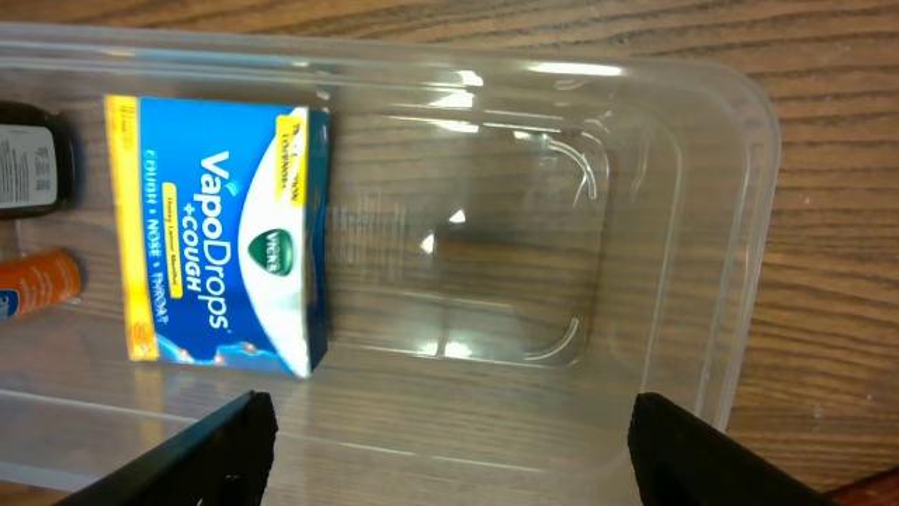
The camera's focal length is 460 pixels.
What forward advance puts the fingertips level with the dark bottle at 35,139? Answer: Approximately 133mm.
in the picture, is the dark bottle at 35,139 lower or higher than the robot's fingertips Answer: The dark bottle at 35,139 is higher in the picture.
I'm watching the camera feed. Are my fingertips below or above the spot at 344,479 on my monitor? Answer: In the 2D image, the fingertips are above the spot at 344,479.
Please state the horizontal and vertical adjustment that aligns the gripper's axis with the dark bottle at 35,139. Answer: Shift 186mm left and 32mm up.
